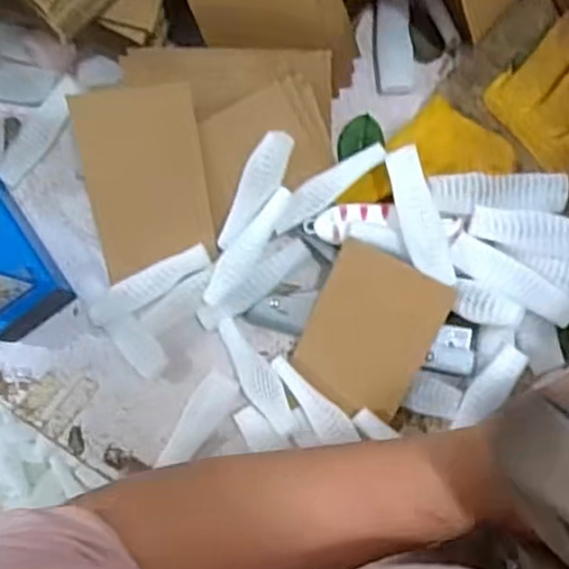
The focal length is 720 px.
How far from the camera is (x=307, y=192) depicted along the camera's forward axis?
48.9 cm

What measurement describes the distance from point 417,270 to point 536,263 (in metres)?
0.075

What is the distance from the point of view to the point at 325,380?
488mm

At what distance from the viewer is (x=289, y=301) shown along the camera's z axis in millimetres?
499

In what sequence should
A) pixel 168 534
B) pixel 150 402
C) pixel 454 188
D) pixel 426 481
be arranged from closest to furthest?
pixel 168 534, pixel 426 481, pixel 454 188, pixel 150 402

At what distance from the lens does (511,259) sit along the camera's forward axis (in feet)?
1.500

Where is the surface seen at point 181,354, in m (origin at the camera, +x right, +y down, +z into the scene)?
(-0.074, 0.052, 0.524)

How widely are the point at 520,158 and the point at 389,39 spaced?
130 mm

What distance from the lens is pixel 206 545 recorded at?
11.86 inches

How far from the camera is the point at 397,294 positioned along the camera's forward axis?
0.474m

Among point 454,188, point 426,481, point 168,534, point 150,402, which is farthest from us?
point 150,402

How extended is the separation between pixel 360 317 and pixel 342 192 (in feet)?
0.277

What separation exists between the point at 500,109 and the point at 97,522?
1.181 feet

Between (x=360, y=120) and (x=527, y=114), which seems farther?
(x=360, y=120)

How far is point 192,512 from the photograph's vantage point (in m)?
0.302

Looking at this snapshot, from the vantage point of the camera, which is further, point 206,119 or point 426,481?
point 206,119

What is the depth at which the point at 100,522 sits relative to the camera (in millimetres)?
296

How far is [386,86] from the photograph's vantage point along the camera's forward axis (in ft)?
1.712

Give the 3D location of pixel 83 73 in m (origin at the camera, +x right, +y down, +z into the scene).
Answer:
(-0.148, -0.155, 0.562)

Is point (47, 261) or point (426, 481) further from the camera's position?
point (47, 261)

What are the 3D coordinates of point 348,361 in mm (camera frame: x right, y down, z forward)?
(44, 53, 486)

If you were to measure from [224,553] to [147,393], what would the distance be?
0.232m

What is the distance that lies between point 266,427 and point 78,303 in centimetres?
17.4
